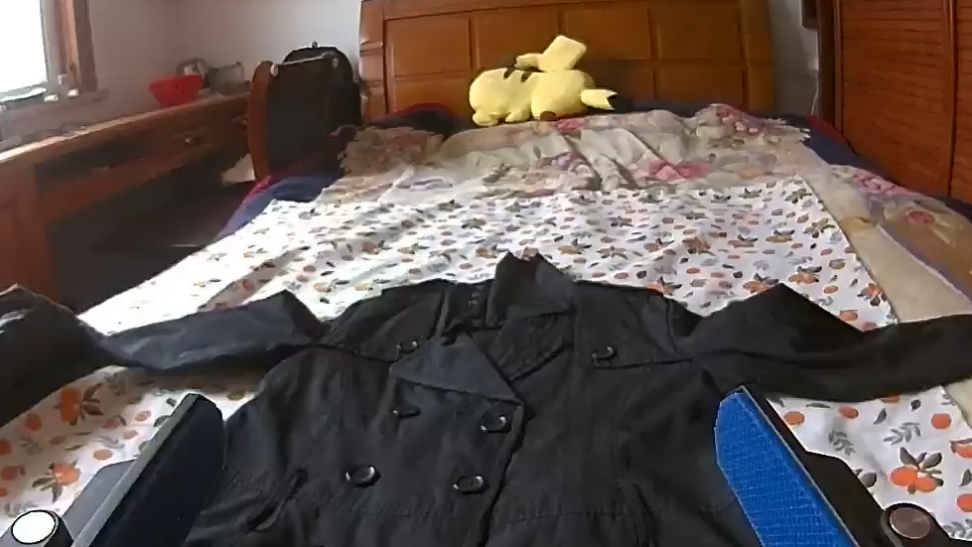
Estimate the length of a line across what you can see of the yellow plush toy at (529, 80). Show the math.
Physical span ≈ 38.1 cm
Opposite edges: (469, 89), (585, 73)
Apparent span = √((585 − 469)² + (89 − 73)²) = 117 px
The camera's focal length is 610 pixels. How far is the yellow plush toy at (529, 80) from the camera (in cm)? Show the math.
Distance from the camera = focal length × physical span ÷ apparent span = 610 × 38.1 ÷ 117 = 198.6 cm
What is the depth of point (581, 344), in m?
0.66
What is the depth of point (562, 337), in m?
0.68
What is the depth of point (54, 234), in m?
1.30
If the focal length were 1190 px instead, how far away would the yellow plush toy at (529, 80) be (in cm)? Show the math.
Distance from the camera = focal length × physical span ÷ apparent span = 1190 × 38.1 ÷ 117 = 387.5 cm
